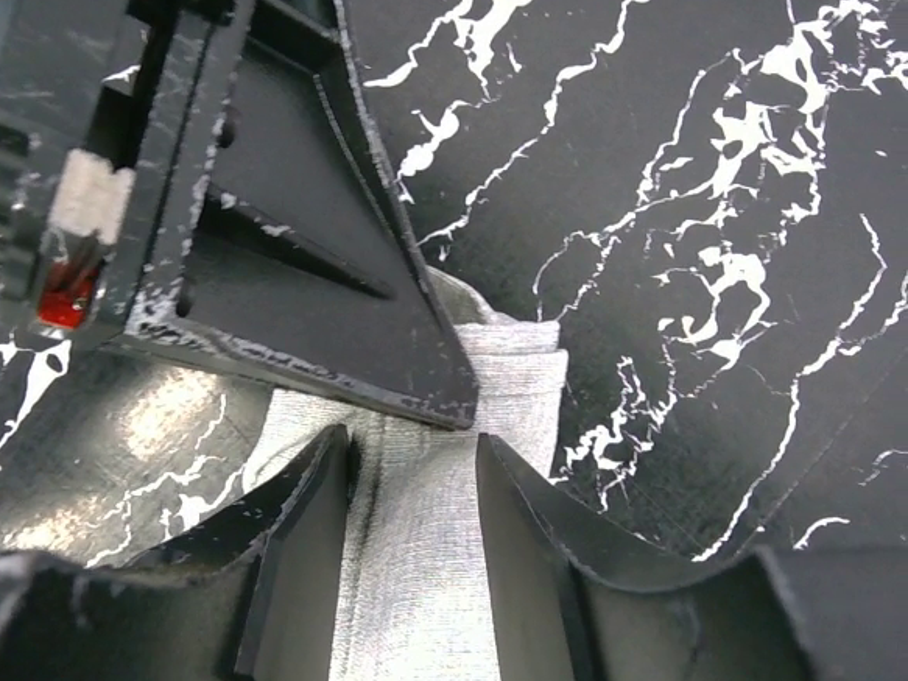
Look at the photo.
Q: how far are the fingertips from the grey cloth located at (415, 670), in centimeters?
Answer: 6.5 centimeters
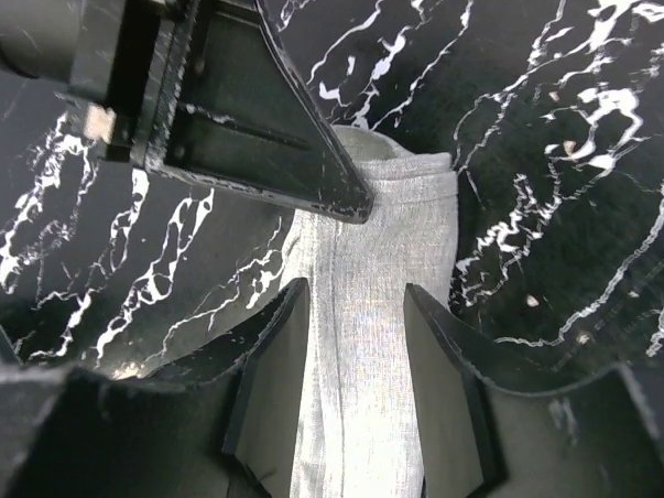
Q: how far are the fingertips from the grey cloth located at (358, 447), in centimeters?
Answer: 9.8 centimeters
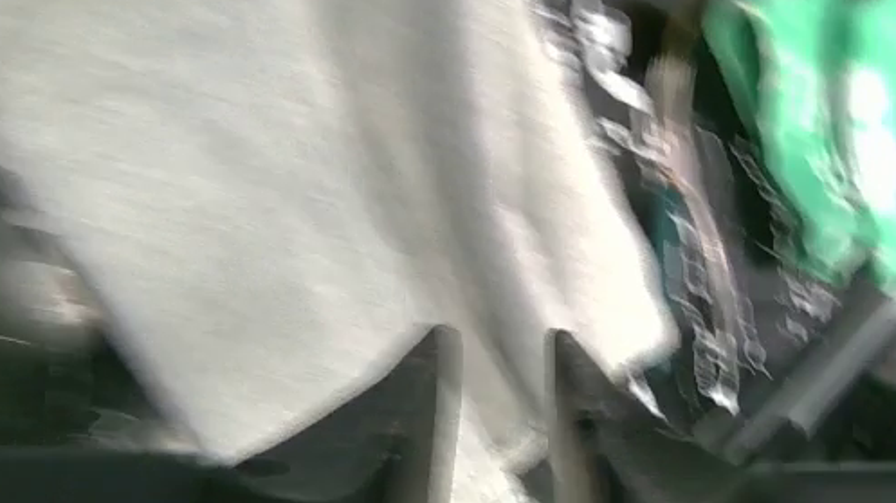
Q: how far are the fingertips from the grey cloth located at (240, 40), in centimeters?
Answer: 12.6 centimeters
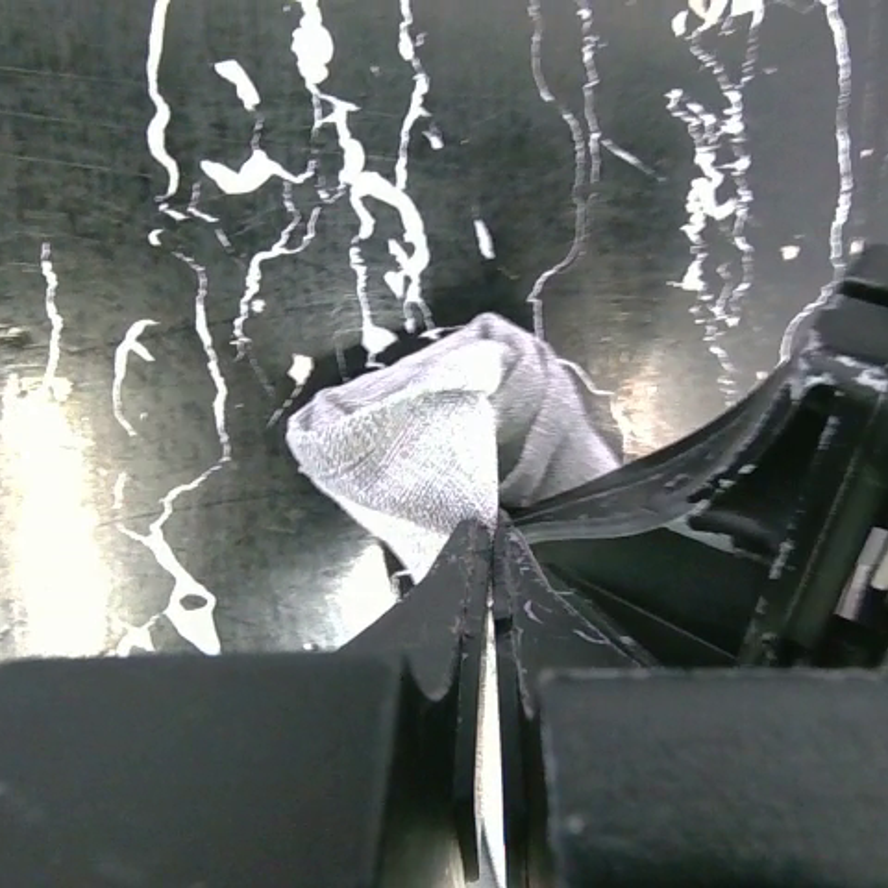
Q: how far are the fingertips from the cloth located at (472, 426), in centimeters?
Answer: 2.5 centimeters
